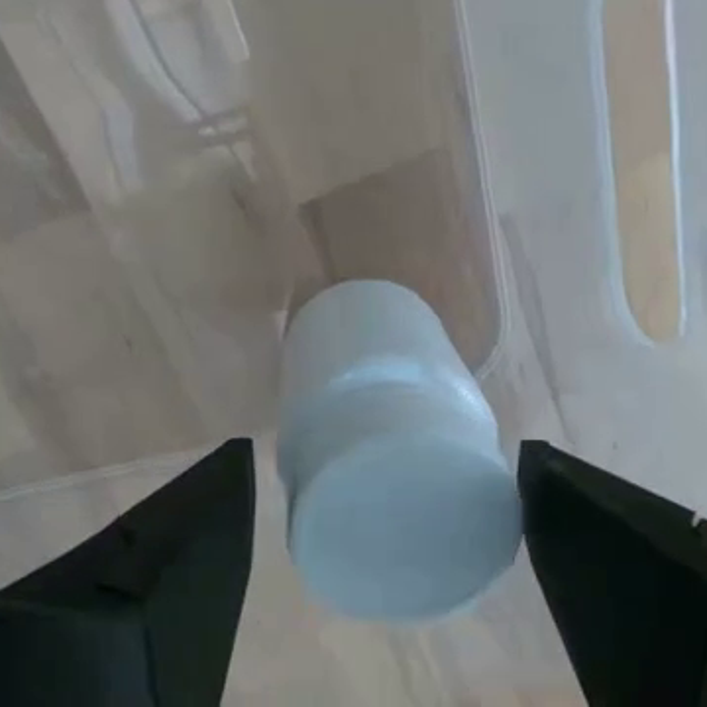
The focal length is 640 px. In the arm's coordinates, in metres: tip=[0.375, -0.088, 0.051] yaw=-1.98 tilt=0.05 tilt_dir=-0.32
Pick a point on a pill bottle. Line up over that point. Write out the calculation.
Pill bottle: at (395, 450)
Spot straight below the gripper: (397, 464)
Offset right in the image ≈ -0.003 m
Offset up in the image ≈ 0.011 m
Image right, in the arm's axes = (cos(yaw), sin(yaw)) = (cos(-1.98), sin(-1.98)) = (-0.398, -0.917)
Image up, in the arm's axes = (-sin(yaw), cos(yaw)) = (0.917, -0.398)
Move = offset right · image right + offset up · image up = -0.003 · (-0.398, -0.917) + 0.011 · (0.917, -0.398) = (0.011, -0.002) m
New position = tip + move = (0.375, -0.088) + (0.011, -0.002) = (0.386, -0.090) m
Length of the move = √(0.011² + (-0.002)²) = 0.011 m
Lined up before moving (within 0.02 m)? 0.011 < 0.02, so yes
